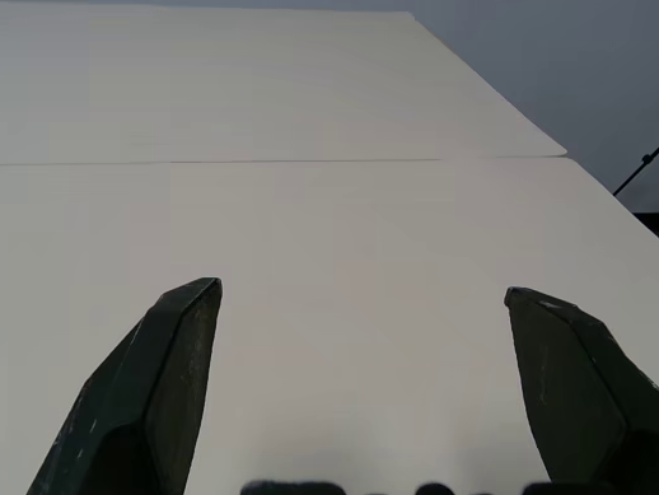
The photo places pixel x=522, y=477 at a depth of 174 mm.
The distance from the camera to pixel x=566, y=448 is 90 mm.
The straight-line distance between pixel x=318, y=472 and pixel x=42, y=489 is 130 mm.
Seen from the camera, of pixel x=186, y=316 and pixel x=101, y=452 the further one is pixel x=186, y=316.
Of pixel x=641, y=393 and pixel x=318, y=472, the more distant from the viewpoint is pixel x=318, y=472.
